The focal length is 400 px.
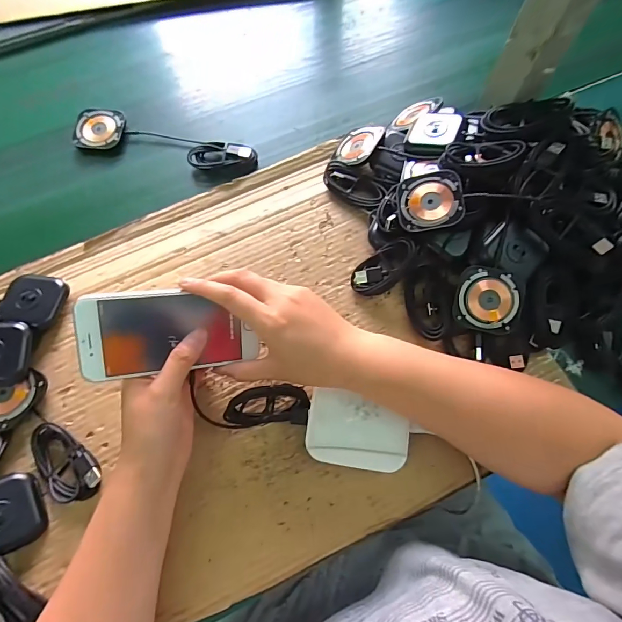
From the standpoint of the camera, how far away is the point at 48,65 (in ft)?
1.760

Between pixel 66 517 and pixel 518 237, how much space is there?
48.8 centimetres

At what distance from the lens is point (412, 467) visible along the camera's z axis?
0.361 m

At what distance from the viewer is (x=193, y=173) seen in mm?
479

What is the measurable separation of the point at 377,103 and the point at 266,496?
0.499 meters

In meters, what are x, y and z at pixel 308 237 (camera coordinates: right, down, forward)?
(-0.003, -0.081, 0.436)

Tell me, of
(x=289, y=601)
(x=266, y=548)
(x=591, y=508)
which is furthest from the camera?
(x=289, y=601)

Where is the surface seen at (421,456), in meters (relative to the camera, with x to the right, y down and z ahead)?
(0.102, 0.135, 0.365)

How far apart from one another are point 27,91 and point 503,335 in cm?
66.3

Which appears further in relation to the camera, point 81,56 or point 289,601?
point 81,56

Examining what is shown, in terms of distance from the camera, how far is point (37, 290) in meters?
0.397

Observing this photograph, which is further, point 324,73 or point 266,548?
point 324,73

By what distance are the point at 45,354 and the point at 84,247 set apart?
12.5cm

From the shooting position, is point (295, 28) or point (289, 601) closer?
point (289, 601)

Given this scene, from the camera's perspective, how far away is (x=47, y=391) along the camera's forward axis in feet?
1.235

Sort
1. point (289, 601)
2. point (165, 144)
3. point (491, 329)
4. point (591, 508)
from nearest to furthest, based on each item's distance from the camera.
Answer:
point (591, 508) < point (491, 329) < point (289, 601) < point (165, 144)

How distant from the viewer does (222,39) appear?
595 mm

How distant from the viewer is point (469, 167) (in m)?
0.384

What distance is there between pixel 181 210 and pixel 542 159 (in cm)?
38.0

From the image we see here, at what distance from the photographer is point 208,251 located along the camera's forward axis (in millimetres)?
431

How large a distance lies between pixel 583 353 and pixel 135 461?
0.418 meters

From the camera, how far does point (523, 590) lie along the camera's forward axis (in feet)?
0.853

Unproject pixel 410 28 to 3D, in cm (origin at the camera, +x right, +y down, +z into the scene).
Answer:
(14.5, -41.0, 57.3)
